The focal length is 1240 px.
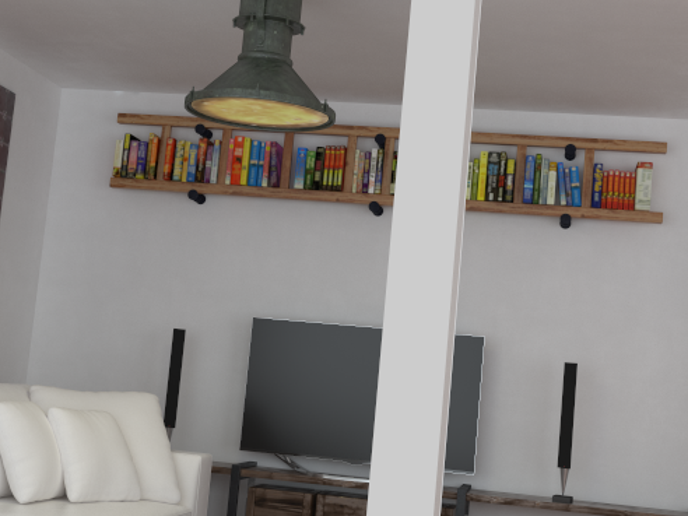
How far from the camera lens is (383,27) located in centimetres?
535

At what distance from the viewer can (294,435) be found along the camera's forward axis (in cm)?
649

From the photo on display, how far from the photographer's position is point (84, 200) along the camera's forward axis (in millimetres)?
7038

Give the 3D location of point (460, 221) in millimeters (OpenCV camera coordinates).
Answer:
(160, -50, 1699)

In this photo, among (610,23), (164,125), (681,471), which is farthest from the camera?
(164,125)

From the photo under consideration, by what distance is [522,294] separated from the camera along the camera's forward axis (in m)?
6.57

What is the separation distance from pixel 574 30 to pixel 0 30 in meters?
2.75

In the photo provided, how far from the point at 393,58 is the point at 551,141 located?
1121 mm

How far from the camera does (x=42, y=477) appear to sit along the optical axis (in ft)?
15.3

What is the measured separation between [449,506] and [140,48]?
2769 mm

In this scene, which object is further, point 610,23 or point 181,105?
point 181,105

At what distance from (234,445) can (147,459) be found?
156 cm

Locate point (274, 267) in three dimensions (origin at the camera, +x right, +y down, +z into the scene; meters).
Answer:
(-0.38, 0.05, 6.81)

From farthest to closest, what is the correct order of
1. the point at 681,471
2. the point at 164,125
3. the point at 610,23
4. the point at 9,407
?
the point at 164,125, the point at 681,471, the point at 610,23, the point at 9,407

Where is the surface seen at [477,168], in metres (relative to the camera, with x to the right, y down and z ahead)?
(0.70, -0.47, 6.53)

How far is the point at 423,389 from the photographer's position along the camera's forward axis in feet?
5.34

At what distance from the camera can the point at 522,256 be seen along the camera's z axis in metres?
6.59

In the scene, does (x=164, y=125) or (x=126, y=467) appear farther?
(x=164, y=125)

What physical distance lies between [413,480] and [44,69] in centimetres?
553

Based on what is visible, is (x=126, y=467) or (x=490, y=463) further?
(x=490, y=463)

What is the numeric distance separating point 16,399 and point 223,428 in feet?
5.93

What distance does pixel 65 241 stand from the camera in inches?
277

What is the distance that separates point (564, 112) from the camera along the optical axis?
6624 mm
